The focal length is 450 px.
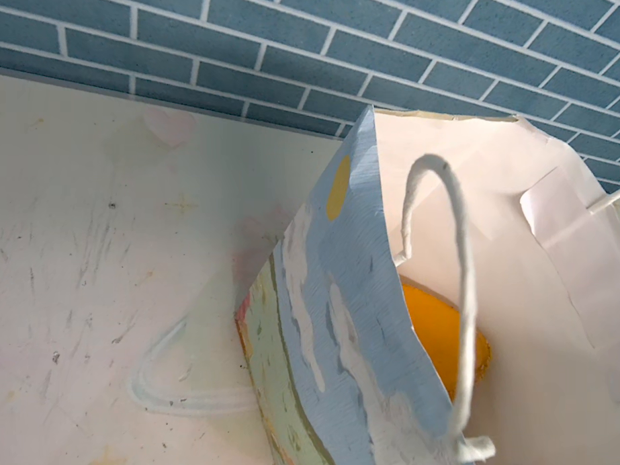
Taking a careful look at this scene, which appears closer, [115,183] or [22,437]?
[22,437]

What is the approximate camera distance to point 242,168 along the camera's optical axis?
1.699 feet

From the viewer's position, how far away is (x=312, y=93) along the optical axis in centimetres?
52.5

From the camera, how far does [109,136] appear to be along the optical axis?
0.485 m

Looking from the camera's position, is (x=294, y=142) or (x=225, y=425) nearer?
(x=225, y=425)

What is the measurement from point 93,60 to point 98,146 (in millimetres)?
80

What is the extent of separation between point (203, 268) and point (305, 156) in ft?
0.617

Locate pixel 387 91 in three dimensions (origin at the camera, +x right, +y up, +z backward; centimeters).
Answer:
(9.4, 15.5, -53.0)

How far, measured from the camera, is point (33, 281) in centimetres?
39.8

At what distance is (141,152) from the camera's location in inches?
19.18

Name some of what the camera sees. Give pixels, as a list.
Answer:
- cord handle [463, 292]

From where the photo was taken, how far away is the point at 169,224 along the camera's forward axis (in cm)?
45.8

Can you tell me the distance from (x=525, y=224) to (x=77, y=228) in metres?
0.376

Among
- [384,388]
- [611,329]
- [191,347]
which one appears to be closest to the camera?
[384,388]

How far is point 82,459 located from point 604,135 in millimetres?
728

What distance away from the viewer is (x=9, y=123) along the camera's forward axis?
460mm

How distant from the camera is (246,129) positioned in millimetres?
545

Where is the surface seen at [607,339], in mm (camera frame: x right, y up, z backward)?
(160, -54, -228)
